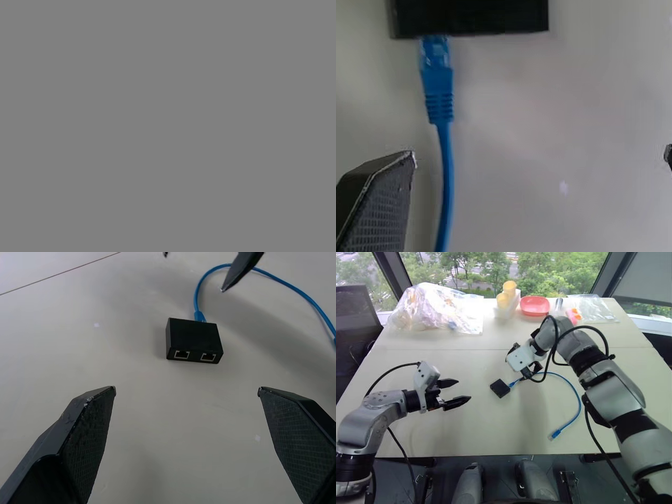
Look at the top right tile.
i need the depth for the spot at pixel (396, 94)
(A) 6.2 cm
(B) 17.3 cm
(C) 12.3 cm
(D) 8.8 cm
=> C
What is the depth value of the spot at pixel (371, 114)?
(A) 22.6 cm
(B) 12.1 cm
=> B
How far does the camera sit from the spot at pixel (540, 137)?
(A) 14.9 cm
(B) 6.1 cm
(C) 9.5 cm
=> A
